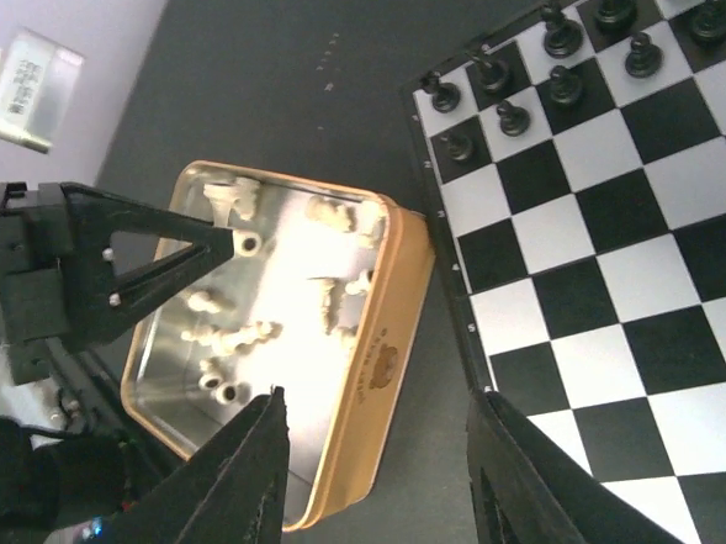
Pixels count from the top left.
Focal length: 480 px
lateral move to align with the small black-and-white chequered board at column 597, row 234 (inches; use signs: + is left) = -4.1
end effector approach offset of the small black-and-white chequered board (inches) = 5.3
